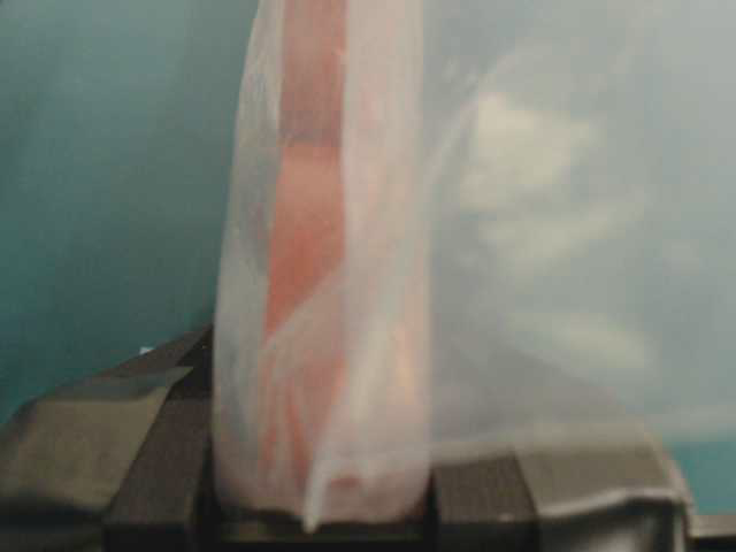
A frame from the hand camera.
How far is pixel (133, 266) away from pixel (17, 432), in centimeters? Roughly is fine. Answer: around 5 centimeters
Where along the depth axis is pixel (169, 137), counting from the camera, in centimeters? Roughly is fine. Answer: around 13 centimeters
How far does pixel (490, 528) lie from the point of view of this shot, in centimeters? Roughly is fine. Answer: around 8 centimeters
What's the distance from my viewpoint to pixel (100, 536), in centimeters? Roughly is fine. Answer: around 7 centimeters
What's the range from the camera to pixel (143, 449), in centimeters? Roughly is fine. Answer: around 8 centimeters
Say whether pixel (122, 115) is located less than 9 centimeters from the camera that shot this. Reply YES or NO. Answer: NO
